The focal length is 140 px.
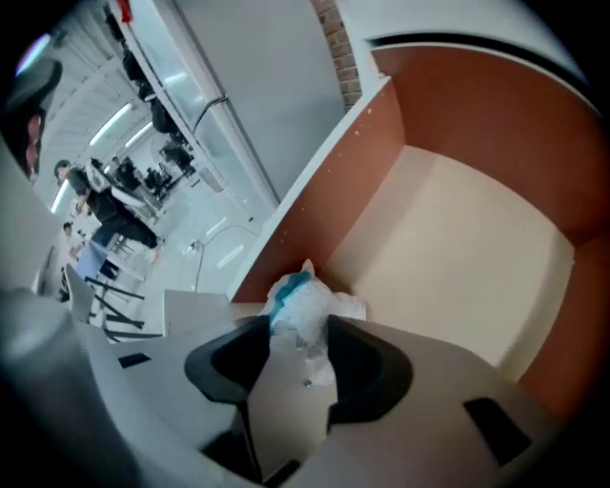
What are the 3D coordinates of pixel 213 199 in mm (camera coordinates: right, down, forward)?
(-894, -442, 1242)

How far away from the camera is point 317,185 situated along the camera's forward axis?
0.113 metres

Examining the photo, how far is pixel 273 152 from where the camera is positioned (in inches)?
16.29

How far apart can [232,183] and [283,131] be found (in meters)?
0.406

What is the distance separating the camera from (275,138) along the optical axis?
0.393m

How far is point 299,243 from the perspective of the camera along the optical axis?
13.6 cm

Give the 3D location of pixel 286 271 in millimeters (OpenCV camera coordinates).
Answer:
(-20, 27, 145)

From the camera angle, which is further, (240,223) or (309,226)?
(240,223)

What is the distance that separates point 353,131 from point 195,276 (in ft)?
3.978

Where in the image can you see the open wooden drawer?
[457, 249]

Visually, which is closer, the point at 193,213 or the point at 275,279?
the point at 275,279

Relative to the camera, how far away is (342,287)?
0.540 feet

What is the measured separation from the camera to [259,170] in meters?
0.417

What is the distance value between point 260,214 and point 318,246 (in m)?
0.615

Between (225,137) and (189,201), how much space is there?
161.1 centimetres

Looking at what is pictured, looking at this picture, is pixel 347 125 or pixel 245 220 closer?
pixel 347 125

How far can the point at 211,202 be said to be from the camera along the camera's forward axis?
1.242 m

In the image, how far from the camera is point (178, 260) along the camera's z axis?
1.018 metres
